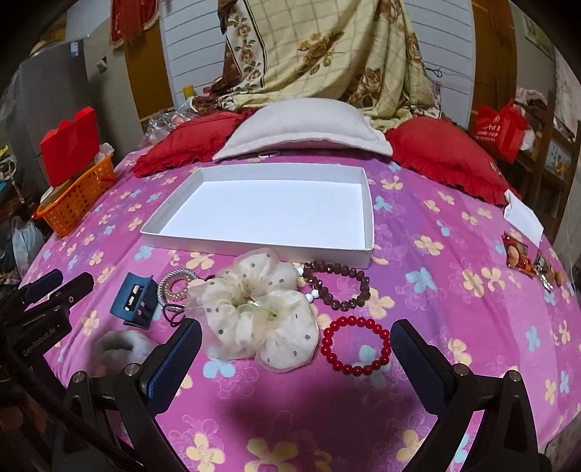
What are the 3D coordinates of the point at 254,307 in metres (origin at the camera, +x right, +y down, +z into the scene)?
(-0.034, 0.044, 0.194)

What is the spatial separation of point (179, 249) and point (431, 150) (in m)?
0.552

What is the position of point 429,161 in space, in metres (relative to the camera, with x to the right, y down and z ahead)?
(0.312, -0.222, 0.408)

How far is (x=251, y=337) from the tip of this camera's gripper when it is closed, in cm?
6.7

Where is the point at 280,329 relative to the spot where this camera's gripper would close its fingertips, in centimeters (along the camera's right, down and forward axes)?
(-1.1, 2.3, 5.1)

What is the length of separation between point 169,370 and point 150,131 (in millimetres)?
1082

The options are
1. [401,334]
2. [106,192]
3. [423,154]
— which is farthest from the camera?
[106,192]

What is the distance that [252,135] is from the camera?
1.564ft

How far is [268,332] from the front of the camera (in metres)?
0.179

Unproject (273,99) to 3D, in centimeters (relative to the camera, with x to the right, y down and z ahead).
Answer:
(-8.0, -66.9, 77.2)

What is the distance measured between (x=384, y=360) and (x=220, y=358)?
5.97 inches

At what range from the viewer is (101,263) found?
0.300 metres

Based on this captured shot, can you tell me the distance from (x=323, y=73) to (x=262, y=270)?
36.57 inches

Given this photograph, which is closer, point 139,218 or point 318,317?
point 318,317

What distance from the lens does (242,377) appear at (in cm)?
18.0

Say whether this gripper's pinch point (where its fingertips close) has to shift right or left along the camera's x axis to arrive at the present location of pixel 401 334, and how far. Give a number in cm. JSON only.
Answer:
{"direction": "right", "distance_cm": 5.2}

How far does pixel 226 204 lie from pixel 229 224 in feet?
0.194

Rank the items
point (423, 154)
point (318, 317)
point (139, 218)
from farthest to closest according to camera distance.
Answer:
point (423, 154) → point (139, 218) → point (318, 317)

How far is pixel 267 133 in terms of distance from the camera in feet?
1.535

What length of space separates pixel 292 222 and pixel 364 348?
0.653 feet

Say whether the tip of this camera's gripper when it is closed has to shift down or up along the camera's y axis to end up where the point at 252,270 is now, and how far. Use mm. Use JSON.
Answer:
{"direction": "up", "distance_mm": 24}

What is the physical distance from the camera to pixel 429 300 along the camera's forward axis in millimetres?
204

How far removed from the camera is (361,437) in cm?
13.4

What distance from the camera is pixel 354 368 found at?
175 millimetres

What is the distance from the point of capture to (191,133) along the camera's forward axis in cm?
53.6

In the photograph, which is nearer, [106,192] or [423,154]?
[423,154]

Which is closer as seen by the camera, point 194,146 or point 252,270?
point 252,270
